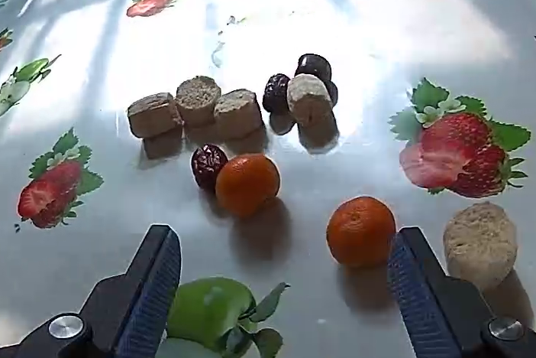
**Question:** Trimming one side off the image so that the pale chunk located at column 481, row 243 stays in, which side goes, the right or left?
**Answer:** left

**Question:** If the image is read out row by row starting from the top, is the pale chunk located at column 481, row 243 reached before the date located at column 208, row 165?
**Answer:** no

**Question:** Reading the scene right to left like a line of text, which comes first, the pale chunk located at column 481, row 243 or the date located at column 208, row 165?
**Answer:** the pale chunk

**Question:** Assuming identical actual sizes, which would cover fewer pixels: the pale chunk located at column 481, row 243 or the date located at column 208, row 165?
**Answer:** the date

